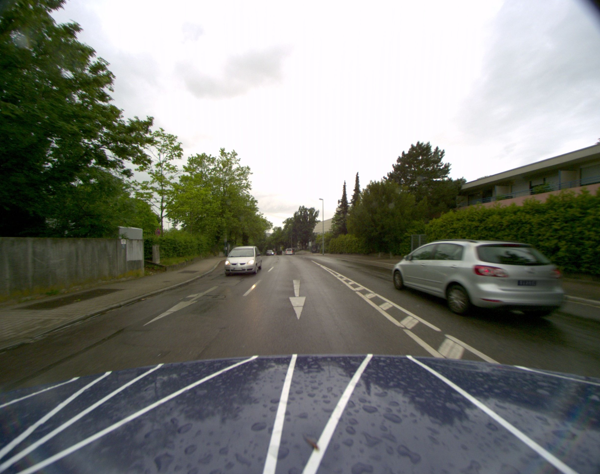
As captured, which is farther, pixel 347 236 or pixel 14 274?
pixel 347 236

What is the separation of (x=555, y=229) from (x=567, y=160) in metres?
13.2

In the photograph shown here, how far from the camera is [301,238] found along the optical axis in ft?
233

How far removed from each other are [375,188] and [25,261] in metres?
21.6

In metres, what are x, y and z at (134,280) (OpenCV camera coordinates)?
(-7.56, 1.98, 9.91)

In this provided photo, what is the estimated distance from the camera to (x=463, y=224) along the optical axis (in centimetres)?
1317

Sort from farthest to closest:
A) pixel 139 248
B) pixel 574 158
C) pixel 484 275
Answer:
1. pixel 574 158
2. pixel 139 248
3. pixel 484 275

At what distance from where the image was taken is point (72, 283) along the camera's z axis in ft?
23.7

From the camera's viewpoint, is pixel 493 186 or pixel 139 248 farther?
pixel 493 186

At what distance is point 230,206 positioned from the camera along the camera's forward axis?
33699mm

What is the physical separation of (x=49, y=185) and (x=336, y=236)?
38.3 metres

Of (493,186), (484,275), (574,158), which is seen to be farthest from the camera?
(493,186)

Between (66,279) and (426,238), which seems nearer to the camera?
(66,279)

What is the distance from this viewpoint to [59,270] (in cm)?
686

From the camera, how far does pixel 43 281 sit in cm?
639

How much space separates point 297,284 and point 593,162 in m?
22.6

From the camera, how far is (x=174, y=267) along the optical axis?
13.1 metres

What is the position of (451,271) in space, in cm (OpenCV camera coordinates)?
(326, 75, 486)

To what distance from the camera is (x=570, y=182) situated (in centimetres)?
1678

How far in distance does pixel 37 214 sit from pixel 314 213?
6853 cm

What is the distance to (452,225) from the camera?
1381 centimetres

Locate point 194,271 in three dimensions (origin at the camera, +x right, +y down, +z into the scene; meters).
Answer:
(-6.51, 2.16, 13.49)

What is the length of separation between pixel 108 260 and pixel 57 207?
13.3 ft
